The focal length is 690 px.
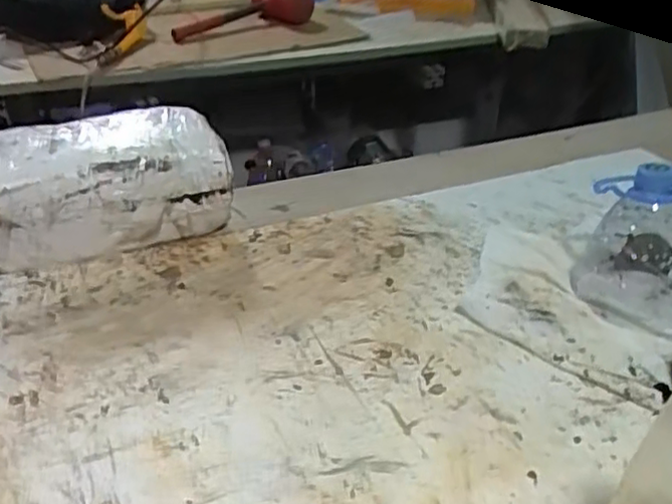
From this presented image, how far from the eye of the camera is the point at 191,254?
2.265ft

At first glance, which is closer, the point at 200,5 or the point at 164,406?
the point at 164,406

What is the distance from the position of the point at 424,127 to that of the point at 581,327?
4.729ft

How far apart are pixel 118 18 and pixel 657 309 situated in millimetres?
1174

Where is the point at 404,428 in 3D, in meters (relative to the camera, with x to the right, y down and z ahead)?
(0.050, 0.130, 0.508)

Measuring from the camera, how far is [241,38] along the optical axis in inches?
63.86

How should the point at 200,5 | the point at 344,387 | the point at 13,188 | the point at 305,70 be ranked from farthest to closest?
the point at 200,5 > the point at 305,70 > the point at 13,188 > the point at 344,387

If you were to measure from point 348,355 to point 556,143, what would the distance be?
1.804ft

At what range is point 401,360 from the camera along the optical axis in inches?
22.38

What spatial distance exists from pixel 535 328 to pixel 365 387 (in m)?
0.16

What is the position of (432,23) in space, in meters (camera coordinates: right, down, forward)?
(0.221, -0.525, 1.589)

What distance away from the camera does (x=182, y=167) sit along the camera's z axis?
676mm

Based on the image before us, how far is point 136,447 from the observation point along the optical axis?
1.569 ft

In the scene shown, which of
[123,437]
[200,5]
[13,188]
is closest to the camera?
[123,437]

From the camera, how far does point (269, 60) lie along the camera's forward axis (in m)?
1.44

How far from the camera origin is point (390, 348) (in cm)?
58.2

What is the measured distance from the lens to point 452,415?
524 millimetres

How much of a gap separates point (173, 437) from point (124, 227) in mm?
258

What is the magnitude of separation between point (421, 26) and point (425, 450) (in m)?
1.27

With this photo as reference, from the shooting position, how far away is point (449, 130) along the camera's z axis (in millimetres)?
2045

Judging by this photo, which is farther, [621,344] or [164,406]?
[621,344]

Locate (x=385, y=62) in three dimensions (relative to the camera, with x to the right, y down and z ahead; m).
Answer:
(0.111, -0.430, 1.564)

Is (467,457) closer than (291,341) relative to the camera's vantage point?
Yes
